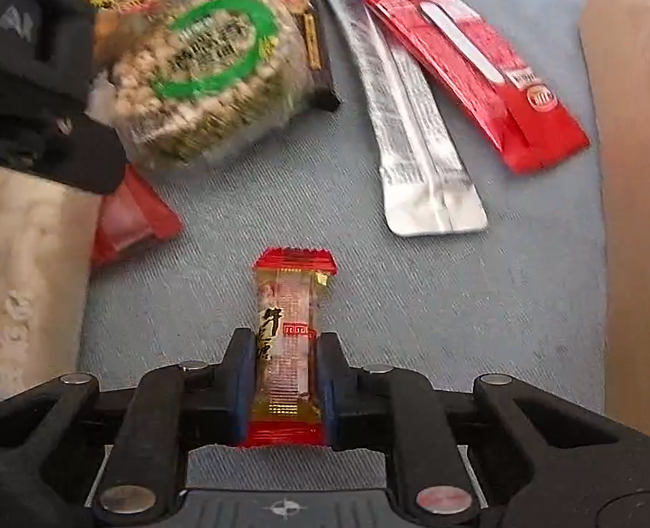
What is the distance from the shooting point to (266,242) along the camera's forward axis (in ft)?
0.64

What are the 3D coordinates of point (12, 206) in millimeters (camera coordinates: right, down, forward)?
(-105, -18, 158)

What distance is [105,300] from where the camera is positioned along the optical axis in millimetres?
178

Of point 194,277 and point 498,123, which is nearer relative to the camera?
point 194,277

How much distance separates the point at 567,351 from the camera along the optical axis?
17.9 centimetres

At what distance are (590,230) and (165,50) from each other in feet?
0.63

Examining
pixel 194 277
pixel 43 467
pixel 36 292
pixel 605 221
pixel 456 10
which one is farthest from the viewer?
pixel 456 10

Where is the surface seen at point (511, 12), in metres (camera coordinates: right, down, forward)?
(0.112, -0.143, 0.274)

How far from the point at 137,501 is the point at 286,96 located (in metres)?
0.16

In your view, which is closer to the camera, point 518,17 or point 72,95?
point 72,95

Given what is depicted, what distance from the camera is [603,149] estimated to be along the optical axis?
0.735ft

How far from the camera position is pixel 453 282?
0.624 ft

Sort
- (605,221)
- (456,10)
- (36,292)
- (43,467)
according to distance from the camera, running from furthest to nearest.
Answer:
(456,10) > (605,221) > (36,292) > (43,467)

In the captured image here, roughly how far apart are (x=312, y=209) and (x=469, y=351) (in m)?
0.08

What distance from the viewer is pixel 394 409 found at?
83mm

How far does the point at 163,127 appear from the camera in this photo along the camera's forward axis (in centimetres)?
18.7

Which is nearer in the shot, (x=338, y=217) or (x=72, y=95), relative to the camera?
(x=72, y=95)

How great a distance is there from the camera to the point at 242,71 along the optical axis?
0.611 feet

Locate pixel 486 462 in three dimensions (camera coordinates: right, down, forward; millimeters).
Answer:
(27, 33, 81)

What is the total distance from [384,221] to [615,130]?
119 millimetres

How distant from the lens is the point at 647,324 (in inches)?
6.30

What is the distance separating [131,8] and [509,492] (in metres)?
0.23

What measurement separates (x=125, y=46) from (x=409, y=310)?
0.16 meters
